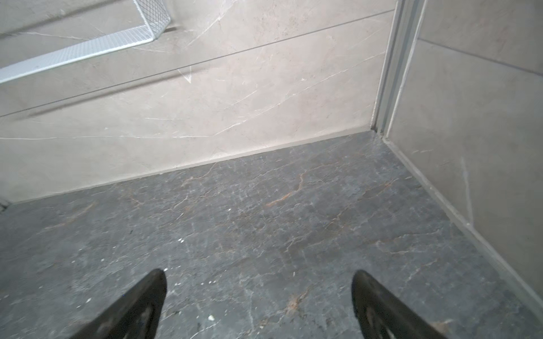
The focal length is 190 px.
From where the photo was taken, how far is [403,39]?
382 mm

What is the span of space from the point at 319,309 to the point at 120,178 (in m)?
0.607

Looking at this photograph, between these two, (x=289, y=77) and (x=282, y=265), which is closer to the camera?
(x=282, y=265)

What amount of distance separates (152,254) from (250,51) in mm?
430

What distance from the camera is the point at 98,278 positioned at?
0.356 m

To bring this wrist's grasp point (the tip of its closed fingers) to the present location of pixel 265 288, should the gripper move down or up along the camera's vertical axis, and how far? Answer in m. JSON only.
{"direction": "down", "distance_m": 0.118}

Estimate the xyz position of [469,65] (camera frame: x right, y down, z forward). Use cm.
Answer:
(32.0, -14.9, 29.0)

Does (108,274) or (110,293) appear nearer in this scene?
(110,293)

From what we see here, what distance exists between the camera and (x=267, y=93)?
0.452 meters

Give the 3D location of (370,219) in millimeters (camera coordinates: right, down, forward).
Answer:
(191, 80, 327)

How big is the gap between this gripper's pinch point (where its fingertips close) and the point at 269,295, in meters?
0.224

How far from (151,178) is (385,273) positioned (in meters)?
0.563

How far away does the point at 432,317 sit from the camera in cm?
23.0

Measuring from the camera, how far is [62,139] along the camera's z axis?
49.6cm

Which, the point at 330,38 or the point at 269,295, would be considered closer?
the point at 269,295

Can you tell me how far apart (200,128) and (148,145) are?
0.511 feet

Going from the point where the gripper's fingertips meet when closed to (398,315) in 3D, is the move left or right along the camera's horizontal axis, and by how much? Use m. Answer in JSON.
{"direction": "right", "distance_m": 0.050}

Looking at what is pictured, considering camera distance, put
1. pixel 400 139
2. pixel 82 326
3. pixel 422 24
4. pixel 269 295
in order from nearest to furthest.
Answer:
pixel 269 295 → pixel 82 326 → pixel 422 24 → pixel 400 139

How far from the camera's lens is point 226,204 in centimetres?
41.7

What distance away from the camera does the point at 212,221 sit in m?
0.393

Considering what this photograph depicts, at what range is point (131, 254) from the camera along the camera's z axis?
0.377 m

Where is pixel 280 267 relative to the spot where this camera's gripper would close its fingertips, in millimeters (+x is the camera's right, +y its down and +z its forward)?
(34, 96, 210)

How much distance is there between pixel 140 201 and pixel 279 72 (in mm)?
445

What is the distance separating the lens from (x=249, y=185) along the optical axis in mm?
439

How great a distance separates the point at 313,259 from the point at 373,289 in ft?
0.798

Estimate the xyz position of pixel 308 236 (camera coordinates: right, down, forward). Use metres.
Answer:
(0.084, 0.108, 0.329)

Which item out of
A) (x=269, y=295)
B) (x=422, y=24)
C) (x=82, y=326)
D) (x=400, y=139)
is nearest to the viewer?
(x=269, y=295)
